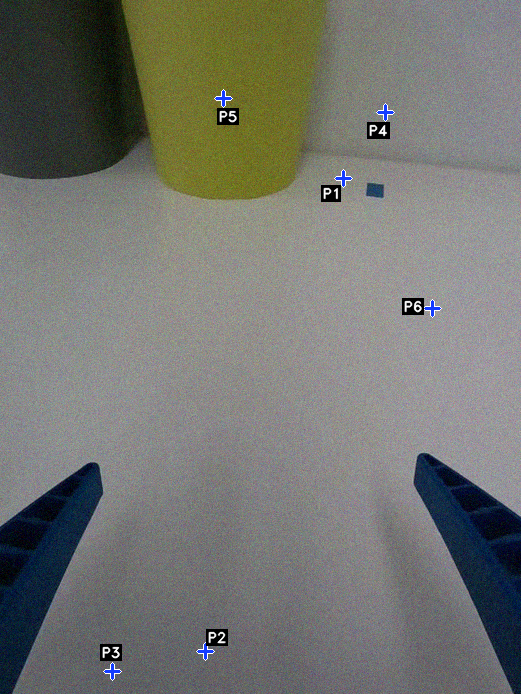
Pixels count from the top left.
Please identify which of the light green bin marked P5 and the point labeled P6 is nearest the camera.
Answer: the point labeled P6
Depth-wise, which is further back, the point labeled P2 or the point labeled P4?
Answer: the point labeled P4
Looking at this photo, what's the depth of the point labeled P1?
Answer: approximately 49.7 cm
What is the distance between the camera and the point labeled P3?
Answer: approximately 14.7 cm
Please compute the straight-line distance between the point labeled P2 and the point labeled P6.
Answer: approximately 26.1 cm
